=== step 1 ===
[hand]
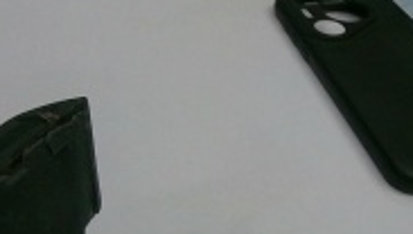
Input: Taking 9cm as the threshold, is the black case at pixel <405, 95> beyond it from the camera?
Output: yes
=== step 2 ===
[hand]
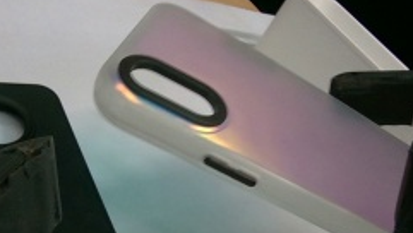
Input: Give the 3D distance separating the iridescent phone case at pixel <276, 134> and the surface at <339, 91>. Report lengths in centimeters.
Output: 6.7cm
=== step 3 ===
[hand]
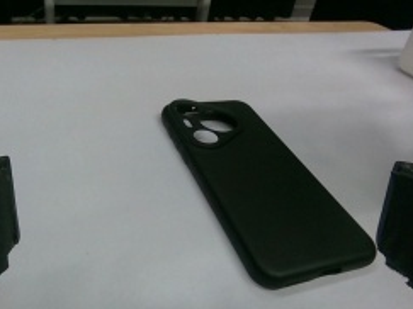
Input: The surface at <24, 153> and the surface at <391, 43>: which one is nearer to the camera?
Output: the surface at <24, 153>
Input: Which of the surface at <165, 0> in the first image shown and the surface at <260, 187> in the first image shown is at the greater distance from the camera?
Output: the surface at <165, 0> in the first image shown
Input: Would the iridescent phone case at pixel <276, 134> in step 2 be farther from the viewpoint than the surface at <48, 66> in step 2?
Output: no
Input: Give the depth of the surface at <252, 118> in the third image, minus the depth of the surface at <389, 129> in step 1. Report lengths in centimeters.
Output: 8.9cm
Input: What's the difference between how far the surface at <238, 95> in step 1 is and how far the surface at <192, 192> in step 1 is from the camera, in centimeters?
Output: 4.6cm
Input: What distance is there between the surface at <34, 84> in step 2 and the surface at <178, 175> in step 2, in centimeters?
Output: 10.5cm
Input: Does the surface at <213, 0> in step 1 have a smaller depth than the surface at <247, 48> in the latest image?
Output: yes
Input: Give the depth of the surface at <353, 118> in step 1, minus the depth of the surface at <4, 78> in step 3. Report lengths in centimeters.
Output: -7.5cm
